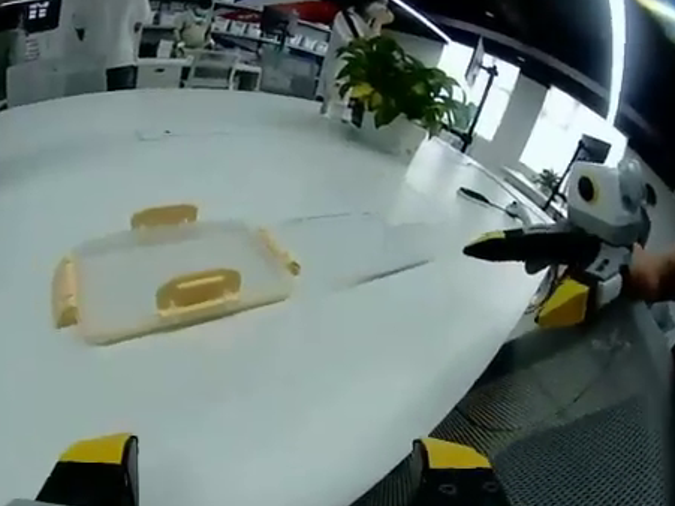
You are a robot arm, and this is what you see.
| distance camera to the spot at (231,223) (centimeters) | 31 |
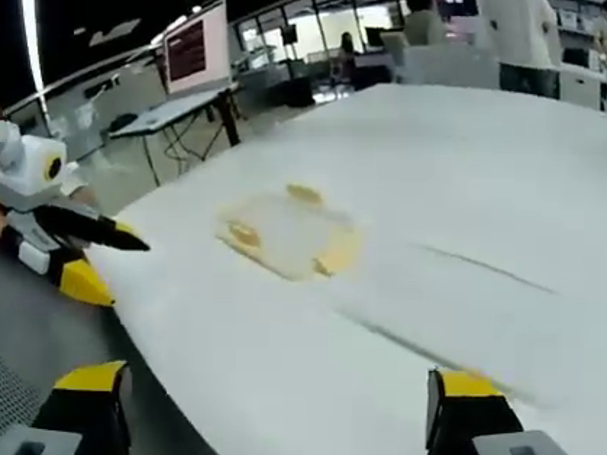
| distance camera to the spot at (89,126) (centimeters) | 386 |
